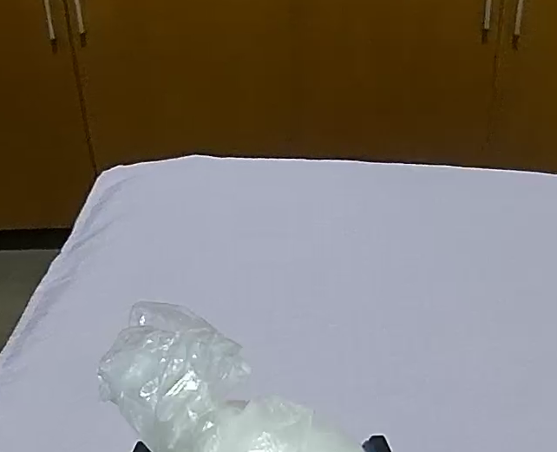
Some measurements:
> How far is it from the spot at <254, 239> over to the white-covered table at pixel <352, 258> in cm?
4.9cm
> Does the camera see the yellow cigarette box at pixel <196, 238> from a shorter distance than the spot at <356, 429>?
There isn't a yellow cigarette box in this view.
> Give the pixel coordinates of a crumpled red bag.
This photo doesn't show any crumpled red bag.
